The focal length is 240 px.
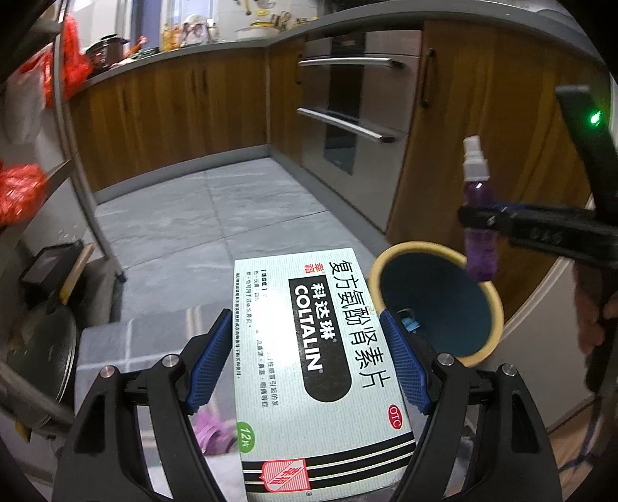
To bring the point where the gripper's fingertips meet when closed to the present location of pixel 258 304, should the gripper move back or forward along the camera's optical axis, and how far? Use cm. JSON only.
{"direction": "back", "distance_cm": 1.8}

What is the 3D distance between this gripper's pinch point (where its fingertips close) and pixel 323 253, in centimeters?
3.6

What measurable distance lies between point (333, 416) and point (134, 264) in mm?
928

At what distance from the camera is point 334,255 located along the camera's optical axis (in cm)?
13.3

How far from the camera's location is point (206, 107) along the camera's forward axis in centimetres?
108.8

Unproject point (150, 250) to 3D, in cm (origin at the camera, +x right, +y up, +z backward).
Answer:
(-60.7, 1.0, -78.5)

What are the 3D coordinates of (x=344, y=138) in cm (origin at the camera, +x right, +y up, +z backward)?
(13.0, 39.1, -73.4)

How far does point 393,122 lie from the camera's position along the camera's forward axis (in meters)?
0.52

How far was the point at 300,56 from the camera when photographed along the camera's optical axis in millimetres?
762

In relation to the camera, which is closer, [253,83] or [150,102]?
[150,102]

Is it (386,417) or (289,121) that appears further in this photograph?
(289,121)

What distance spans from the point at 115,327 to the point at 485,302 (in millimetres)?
670

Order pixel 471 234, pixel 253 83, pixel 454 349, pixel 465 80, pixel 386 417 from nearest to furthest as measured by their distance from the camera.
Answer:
1. pixel 386 417
2. pixel 471 234
3. pixel 465 80
4. pixel 454 349
5. pixel 253 83

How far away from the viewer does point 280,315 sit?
108 mm

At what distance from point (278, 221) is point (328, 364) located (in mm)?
874

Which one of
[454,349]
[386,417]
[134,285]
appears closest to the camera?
[386,417]

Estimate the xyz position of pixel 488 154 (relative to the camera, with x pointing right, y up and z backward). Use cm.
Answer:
(35.0, 19.1, -32.8)

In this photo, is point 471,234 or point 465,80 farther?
point 465,80

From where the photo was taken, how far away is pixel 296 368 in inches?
3.56

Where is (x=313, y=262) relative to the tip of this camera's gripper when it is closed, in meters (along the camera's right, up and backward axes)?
(0.004, 0.030, 0.001)

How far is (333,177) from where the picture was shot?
0.88 metres

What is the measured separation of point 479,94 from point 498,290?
0.41 m

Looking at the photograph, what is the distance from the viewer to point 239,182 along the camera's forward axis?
3.974ft

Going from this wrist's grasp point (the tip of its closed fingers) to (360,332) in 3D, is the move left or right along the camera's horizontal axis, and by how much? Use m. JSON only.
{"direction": "right", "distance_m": 0.025}

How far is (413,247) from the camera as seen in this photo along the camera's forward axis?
42.9cm

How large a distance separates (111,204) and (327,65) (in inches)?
55.10
